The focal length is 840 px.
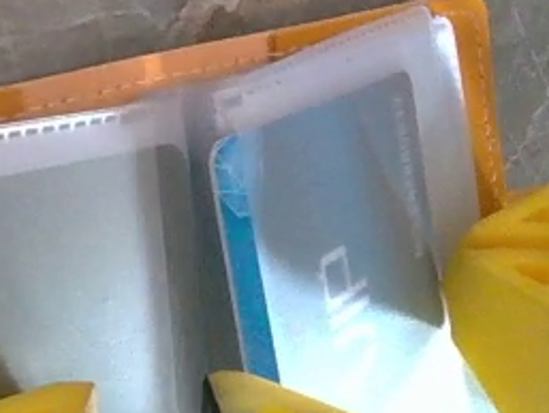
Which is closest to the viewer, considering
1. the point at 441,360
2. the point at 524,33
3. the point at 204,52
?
the point at 204,52

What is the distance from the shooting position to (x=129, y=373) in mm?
105

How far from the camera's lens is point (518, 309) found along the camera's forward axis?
0.14m

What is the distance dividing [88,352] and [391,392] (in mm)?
58

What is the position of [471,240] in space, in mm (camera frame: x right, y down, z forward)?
(32, 5, 151)

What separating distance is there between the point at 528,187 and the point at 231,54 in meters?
0.09

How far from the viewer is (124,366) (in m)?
0.10

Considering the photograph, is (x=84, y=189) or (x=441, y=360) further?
(x=441, y=360)

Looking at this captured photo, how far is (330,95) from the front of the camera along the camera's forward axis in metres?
0.13

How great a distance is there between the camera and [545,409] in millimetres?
140

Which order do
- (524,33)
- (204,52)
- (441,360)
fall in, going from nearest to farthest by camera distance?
(204,52)
(441,360)
(524,33)

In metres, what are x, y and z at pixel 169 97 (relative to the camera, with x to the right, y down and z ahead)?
(-0.014, -0.014, 0.109)

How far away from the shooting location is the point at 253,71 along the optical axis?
0.382 feet

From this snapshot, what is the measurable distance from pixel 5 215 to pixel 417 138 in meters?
0.08

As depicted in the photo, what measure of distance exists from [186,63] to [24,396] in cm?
5.4

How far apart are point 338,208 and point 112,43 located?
0.04 meters

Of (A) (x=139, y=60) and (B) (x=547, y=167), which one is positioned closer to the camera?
(A) (x=139, y=60)

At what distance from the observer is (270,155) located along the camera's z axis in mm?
116

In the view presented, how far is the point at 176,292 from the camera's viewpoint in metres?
0.11

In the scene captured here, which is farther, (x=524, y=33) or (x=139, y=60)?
(x=524, y=33)

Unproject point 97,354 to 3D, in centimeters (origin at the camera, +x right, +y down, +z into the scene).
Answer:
(-2.1, 1.8, 10.2)

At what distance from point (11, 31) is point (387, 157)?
0.06m

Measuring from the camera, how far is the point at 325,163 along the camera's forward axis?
4.92 inches
